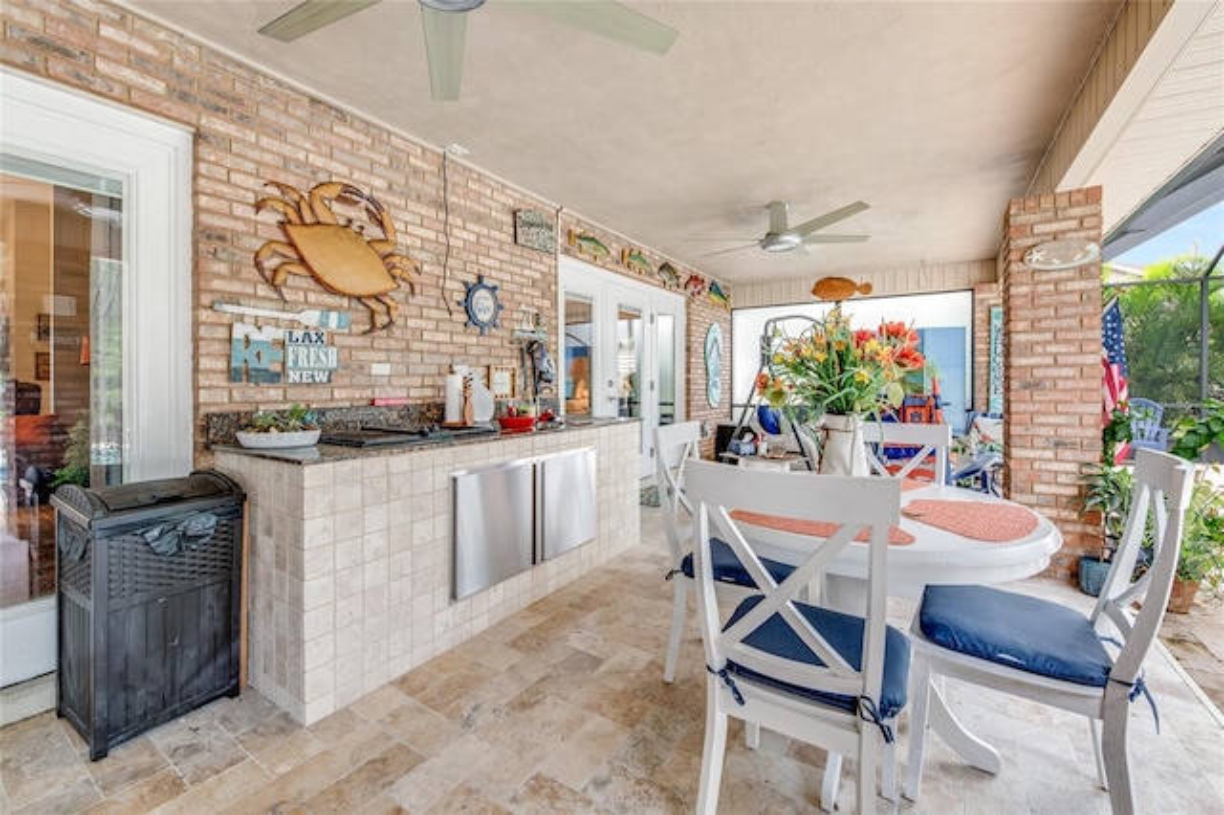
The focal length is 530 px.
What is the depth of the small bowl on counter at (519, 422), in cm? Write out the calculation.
Edges: (499, 425), (535, 422)
True size ~ 19.6 cm
Size in pixels = sqrt((535 - 499)**2 + (425 - 422)**2) = 36 px
Depth = focal length * true size / size in pixels = 530 * 19.6 / 36 = 288.6 cm
